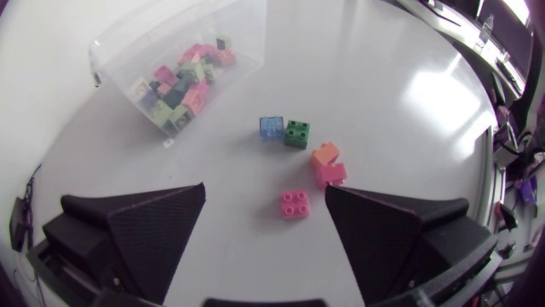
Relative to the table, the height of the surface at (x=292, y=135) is 0.022m.
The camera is 0.242m above the table.
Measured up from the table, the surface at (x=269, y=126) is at 0.029m.
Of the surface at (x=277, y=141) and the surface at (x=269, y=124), the surface at (x=269, y=124) is higher.
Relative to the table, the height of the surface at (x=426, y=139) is 0.000m.
